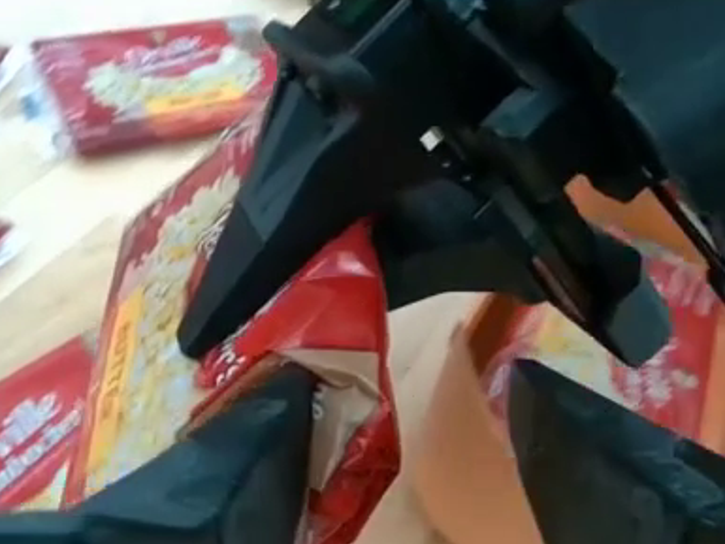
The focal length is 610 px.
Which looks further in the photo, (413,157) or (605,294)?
(605,294)

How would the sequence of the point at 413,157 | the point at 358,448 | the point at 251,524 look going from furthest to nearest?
the point at 413,157 > the point at 358,448 > the point at 251,524

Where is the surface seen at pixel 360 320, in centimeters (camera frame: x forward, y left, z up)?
(11.5, 0.0, -0.9)

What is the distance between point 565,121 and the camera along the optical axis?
118mm

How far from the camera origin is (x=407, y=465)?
29.3cm

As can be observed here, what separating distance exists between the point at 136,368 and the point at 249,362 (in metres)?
0.04

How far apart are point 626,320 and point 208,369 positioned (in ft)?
0.35

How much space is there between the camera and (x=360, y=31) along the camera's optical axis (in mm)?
115

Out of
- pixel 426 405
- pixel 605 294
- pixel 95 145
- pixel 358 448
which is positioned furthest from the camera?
pixel 95 145

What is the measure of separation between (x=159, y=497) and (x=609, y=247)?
135 millimetres

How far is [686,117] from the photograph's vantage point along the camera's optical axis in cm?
8.5

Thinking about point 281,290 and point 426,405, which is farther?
point 426,405

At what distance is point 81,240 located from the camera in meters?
0.33

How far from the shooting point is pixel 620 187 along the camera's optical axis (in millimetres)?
131

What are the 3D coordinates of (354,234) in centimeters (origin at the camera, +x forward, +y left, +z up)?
(13.3, 0.2, 0.8)

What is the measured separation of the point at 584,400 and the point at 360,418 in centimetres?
3.7

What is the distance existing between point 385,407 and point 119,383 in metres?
0.08

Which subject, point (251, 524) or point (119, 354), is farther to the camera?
point (119, 354)

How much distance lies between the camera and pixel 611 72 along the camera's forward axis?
101 millimetres

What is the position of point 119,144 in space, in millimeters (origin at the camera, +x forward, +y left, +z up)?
(364, 145, 76)

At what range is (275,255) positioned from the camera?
0.13 metres

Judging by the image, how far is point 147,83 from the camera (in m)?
0.39

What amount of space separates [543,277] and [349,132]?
6.3 cm
